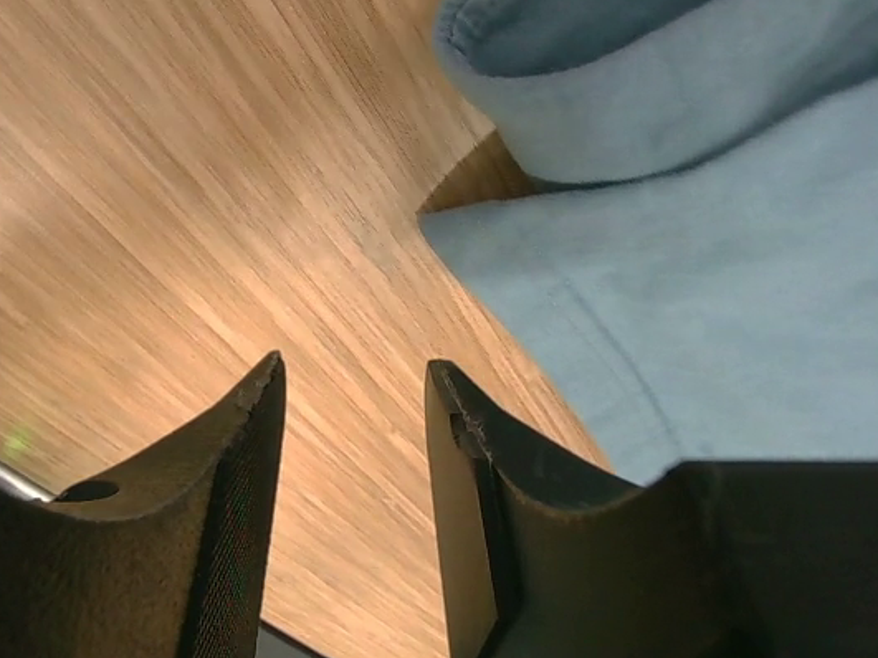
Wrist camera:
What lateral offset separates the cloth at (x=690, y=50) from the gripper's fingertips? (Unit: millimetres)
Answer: Right by 60 millimetres.
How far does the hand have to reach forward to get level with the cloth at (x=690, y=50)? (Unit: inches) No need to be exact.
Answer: 1 inch.
